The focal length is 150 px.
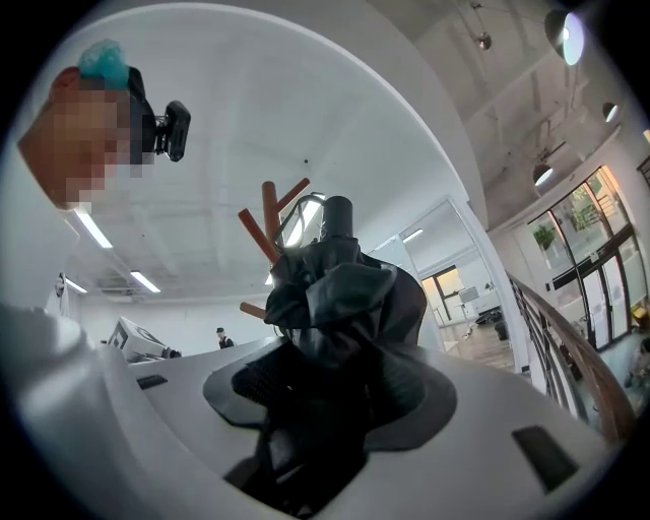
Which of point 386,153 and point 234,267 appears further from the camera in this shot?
point 234,267

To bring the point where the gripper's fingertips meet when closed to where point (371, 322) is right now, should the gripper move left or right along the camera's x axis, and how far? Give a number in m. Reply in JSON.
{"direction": "right", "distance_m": 0.032}

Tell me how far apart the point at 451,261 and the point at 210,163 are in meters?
6.278

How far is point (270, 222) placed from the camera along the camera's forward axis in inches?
11.11

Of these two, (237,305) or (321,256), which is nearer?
(321,256)

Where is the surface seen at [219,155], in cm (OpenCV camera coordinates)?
(-149.8, -148.4, 162.0)

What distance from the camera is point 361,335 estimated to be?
82 mm

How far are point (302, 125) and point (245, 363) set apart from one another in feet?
8.160

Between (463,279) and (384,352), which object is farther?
(463,279)

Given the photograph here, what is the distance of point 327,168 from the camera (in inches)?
94.33

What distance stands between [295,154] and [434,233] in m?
4.193

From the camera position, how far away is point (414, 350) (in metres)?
0.064

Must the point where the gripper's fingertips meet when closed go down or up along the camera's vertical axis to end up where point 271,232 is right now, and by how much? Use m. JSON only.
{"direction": "up", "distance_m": 0.110}

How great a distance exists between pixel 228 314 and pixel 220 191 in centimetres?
430.4

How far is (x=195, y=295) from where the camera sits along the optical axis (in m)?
4.139

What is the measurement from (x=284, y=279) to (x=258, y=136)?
2.451m

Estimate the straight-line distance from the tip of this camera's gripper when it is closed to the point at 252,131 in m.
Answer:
2.460

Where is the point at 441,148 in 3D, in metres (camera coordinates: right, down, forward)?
(0.766, -0.766, 0.749)

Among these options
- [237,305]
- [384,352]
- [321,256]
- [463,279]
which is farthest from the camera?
[237,305]

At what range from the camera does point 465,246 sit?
3.480 m

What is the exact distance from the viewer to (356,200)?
10.107ft

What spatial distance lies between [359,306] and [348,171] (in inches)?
117.78

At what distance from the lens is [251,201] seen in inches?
100.47

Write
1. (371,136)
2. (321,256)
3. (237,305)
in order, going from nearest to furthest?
(321,256), (371,136), (237,305)

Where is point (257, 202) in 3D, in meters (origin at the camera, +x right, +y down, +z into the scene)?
(-1.312, -1.119, 2.621)

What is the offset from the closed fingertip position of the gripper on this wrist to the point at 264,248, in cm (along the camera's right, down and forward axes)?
(-9.2, -7.5, 12.5)

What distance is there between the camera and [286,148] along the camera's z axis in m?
1.907
